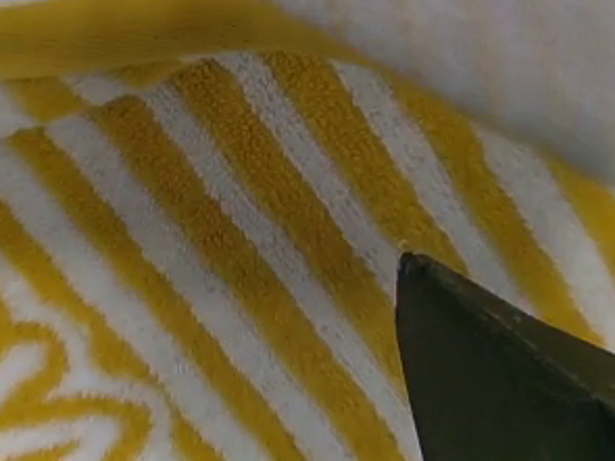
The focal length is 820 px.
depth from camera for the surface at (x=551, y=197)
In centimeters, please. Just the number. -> 16.8
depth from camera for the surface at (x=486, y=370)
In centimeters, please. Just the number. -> 10.9
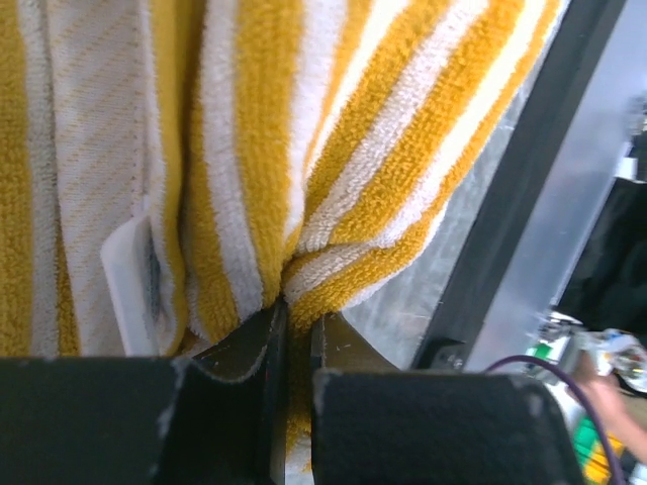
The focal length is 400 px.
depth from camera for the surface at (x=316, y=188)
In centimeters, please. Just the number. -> 10.8
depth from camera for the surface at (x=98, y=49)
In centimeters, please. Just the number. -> 9.1
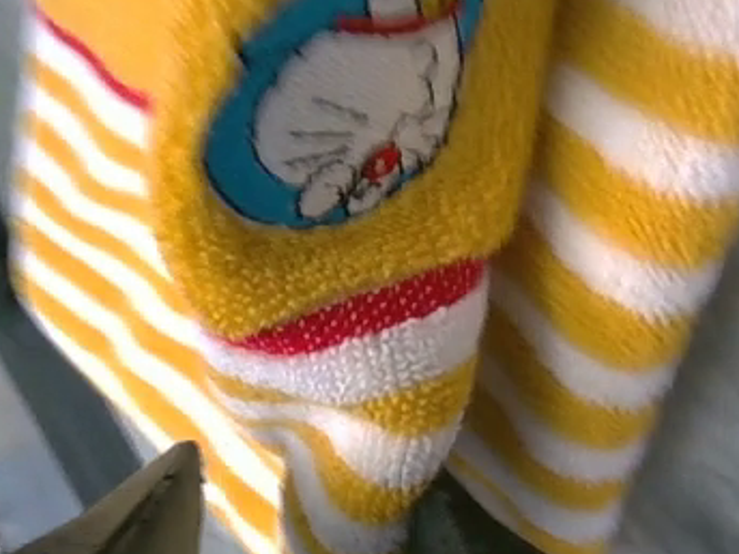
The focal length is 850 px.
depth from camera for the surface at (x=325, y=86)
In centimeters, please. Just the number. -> 9.1
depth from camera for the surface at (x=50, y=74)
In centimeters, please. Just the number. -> 20.3
